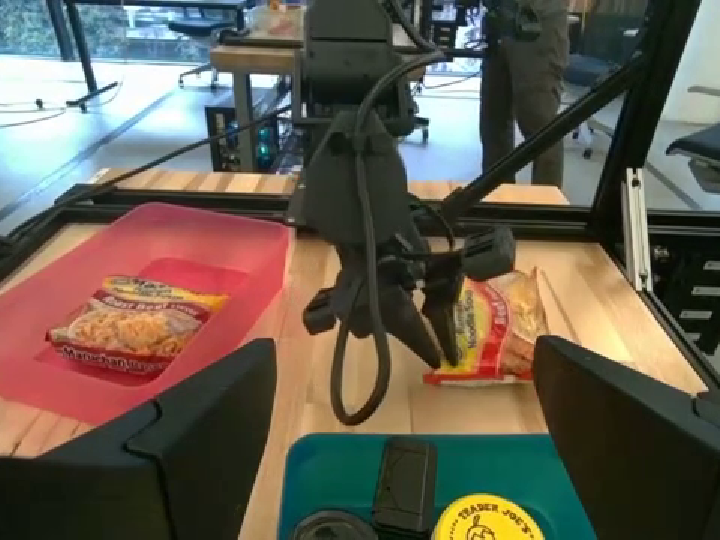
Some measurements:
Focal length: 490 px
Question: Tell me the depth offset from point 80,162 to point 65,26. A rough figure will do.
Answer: 1173 millimeters

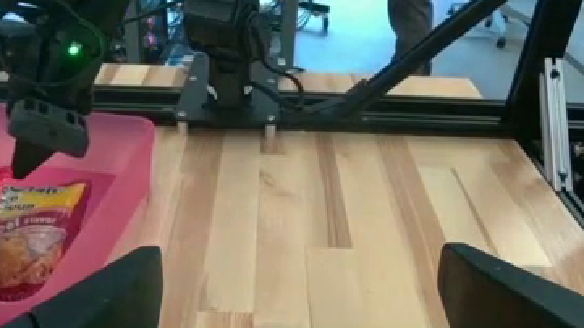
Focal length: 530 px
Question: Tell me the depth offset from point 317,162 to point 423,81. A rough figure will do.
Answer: 186 millimeters

